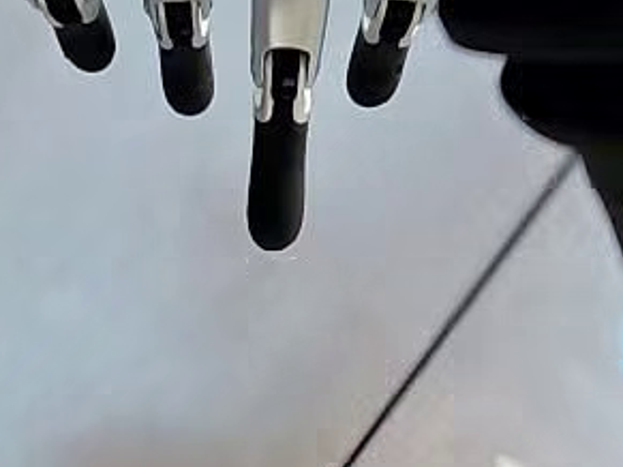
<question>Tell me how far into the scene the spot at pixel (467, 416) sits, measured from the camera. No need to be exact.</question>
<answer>49cm.</answer>
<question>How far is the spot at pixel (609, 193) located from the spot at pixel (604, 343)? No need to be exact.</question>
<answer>41cm.</answer>
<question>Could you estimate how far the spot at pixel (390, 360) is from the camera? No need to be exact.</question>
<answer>51cm.</answer>
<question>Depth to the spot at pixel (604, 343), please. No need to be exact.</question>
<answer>49cm.</answer>
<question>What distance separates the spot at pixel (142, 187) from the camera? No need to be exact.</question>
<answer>58cm.</answer>
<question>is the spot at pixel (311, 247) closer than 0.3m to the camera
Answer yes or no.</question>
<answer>No.</answer>
